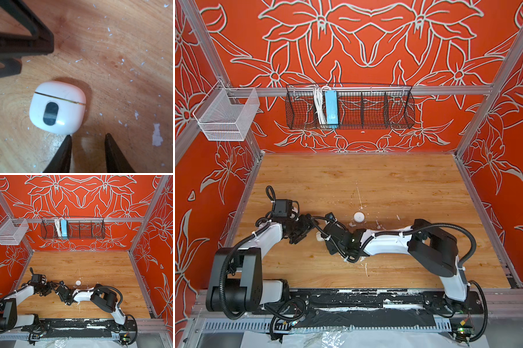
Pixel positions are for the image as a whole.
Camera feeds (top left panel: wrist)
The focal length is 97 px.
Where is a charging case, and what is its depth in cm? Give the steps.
Location: (57, 107)
Endpoints: (31, 101), (83, 114)
Size in pixels = sqrt((83 - 31)^2 + (114 - 101)^2) = 54 px
Real size: about 5.2 cm
Depth = focal length * real size / size in pixels = 97 * 5.2 / 54 = 9.3 cm
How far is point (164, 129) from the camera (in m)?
0.095
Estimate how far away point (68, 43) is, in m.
0.126
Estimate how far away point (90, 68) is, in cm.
11.6
